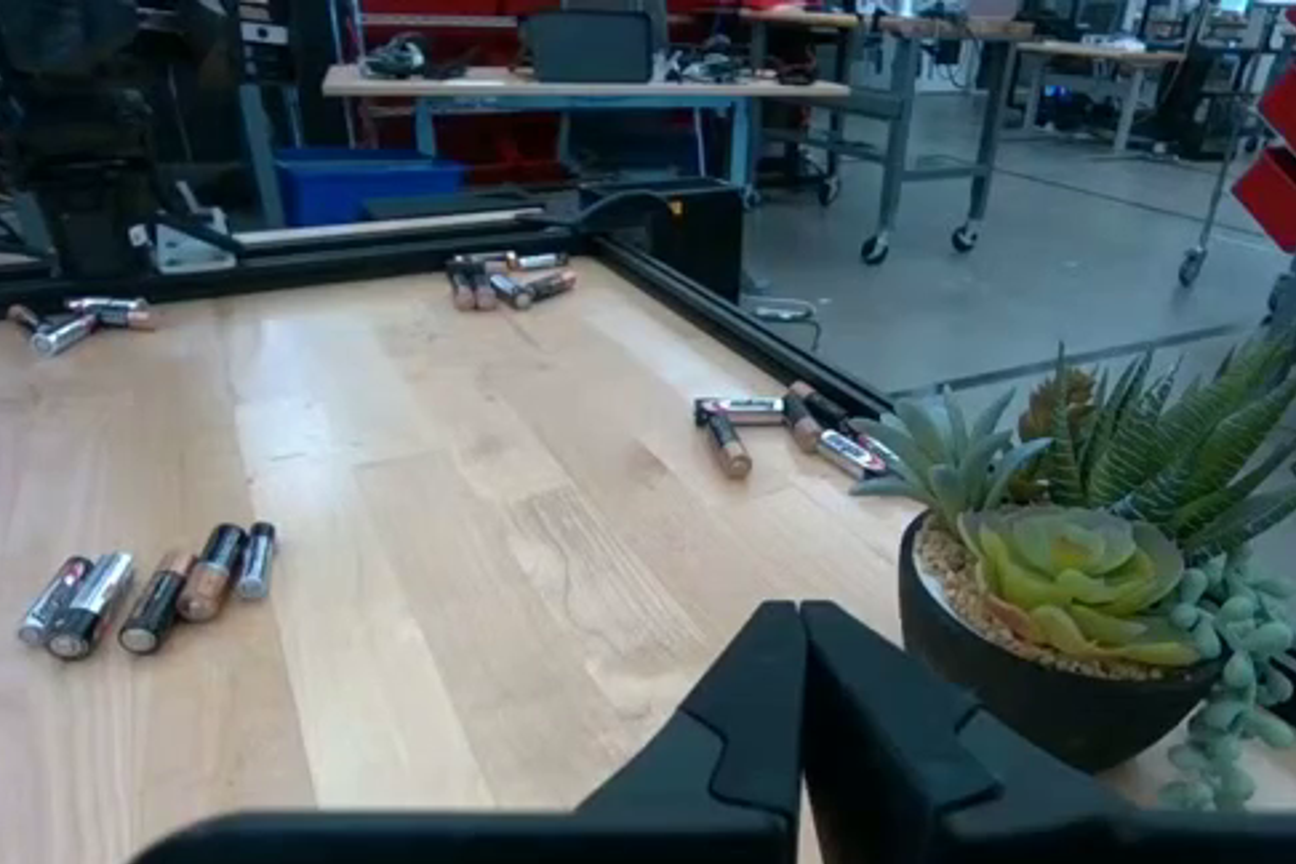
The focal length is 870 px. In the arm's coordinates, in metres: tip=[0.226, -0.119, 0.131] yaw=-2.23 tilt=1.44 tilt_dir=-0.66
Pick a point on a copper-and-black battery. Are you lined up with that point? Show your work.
Copper-and-black battery: pixel (150, 625)
Spot straight below the gripper: below the image
Offset right in the image: about -0.207 m
Offset up in the image: about 0.157 m
Image right, in the arm's axes = (cos(yaw), sin(yaw)) = (cos(-2.23), sin(-2.23)) = (-0.612, -0.790)
Image up, in the arm's axes = (-sin(yaw), cos(yaw)) = (0.790, -0.612)
Move = offset right * image right + offset up * image up = -0.207 * (-0.612, -0.790) + 0.157 * (0.790, -0.612) = (0.251, 0.067) m
Goal = tip + move = (0.226, -0.119) + (0.251, 0.067) = (0.477, -0.052) m
Distance to move = sqrt(0.251^2 + 0.067^2) = 0.260 m
Lined up (within 0.02 m)? 0.260 >= 0.02, so no
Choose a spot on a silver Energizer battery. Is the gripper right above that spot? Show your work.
Silver Energizer battery: pixel (54, 598)
Spot straight below the gripper: below the image
Offset right in the image: about -0.251 m
Offset up in the image: about 0.172 m
Image right, in the arm's axes = (cos(yaw), sin(yaw)) = (cos(-2.23), sin(-2.23)) = (-0.612, -0.790)
Image up, in the arm's axes = (-sin(yaw), cos(yaw)) = (0.790, -0.612)
Move = offset right * image right + offset up * image up = -0.251 * (-0.612, -0.790) + 0.172 * (0.790, -0.612) = (0.289, 0.093) m
Goal = tip + move = (0.226, -0.119) + (0.289, 0.093) = (0.515, -0.026) m
Distance to move = sqrt(0.289^2 + 0.093^2) = 0.304 m
Lined up (within 0.02 m)? 0.304 >= 0.02, so no
